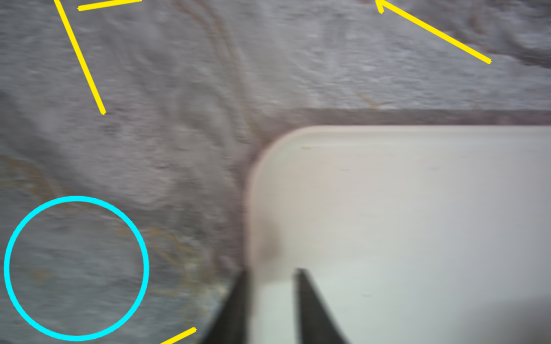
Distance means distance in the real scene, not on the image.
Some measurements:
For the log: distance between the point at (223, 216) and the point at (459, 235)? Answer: 15.0 centimetres
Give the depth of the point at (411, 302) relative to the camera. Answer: 12.5 centimetres
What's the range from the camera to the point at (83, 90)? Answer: 9.5 centimetres
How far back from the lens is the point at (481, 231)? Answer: 12.5 centimetres
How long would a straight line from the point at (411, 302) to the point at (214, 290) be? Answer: 12.6 centimetres
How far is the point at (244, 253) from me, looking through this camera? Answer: 11.2 centimetres
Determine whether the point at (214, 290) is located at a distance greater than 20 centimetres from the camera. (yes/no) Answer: No
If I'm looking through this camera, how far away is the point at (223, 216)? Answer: 10.9 centimetres
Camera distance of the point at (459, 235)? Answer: 12.4 centimetres
